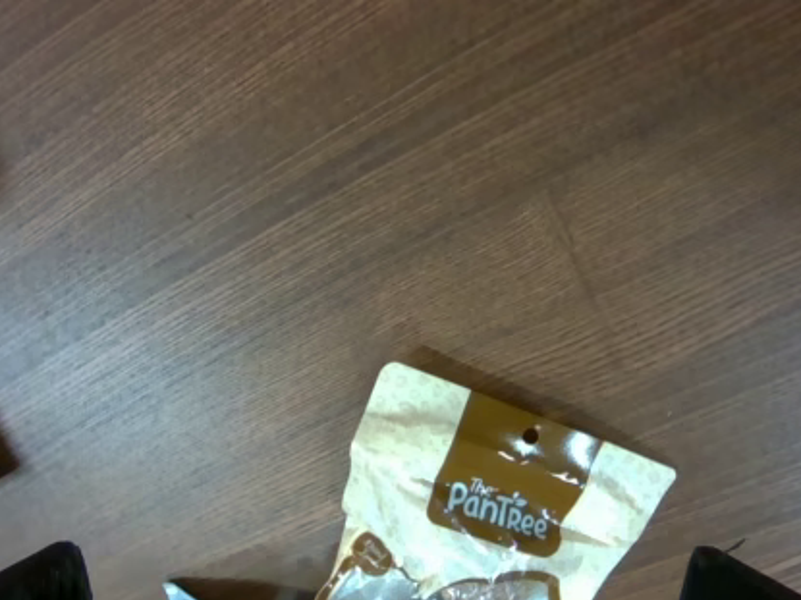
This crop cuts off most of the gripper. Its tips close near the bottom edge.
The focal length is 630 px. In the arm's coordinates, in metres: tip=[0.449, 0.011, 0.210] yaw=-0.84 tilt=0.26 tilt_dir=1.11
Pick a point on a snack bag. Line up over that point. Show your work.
Snack bag: at (498, 504)
Spot straight below the gripper: (430, 333)
Gap right in the picture ≈ 0.034 m
Gap up in the picture ≈ -0.076 m
Picture right, in the arm's axes = (cos(yaw), sin(yaw)) = (cos(-0.84), sin(-0.84)) = (0.667, -0.745)
Picture up, in the arm's axes = (-sin(yaw), cos(yaw)) = (0.745, 0.667)
Move = gap right × picture right + gap up × picture up = 0.034 × (0.667, -0.745) + (-0.076) × (0.745, 0.667) = (-0.034, -0.076) m
Goal = tip + move = (0.449, 0.011) + (-0.034, -0.076) = (0.415, -0.065) m
Distance to move = √((-0.034)² + (-0.076)²) = 0.083 m
Lined up to begin with (within 0.02 m)? 0.083 ≥ 0.02, so no
